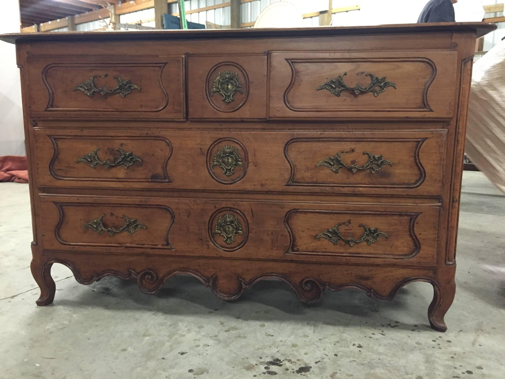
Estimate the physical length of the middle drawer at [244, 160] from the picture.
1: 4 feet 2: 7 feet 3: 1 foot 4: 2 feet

1: 4 feet

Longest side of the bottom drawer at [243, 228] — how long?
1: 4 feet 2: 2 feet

1: 4 feet

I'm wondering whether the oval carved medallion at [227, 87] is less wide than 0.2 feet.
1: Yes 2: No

2: No

